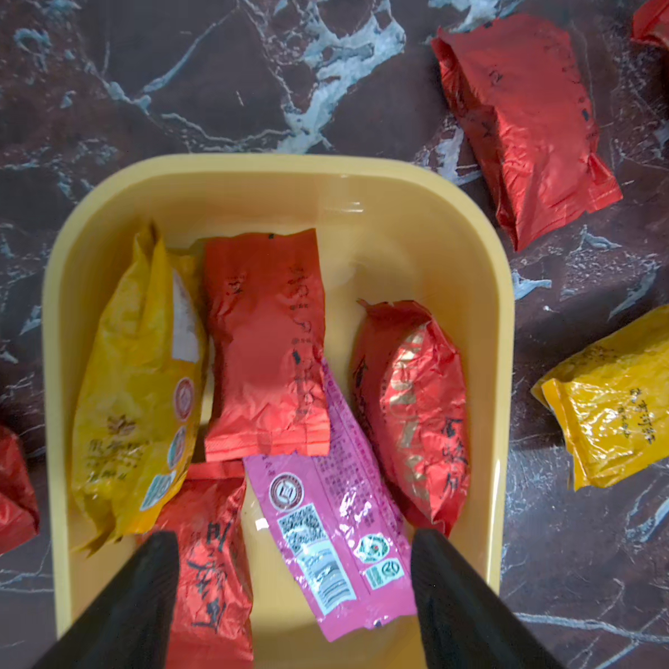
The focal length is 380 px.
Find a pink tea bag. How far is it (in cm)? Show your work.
Location: (330, 512)
Edge pixels: (270, 530), (383, 482)
Apparent span = √((383 − 270)² + (530 − 482)²) = 123 px
True span ≈ 5.3 cm
Depth = focal length × true span / apparent span = 380 × 5.3 / 123 = 16.4 cm
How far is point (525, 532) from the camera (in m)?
0.212
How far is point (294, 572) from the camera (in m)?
0.165
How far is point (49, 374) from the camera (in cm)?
12.9
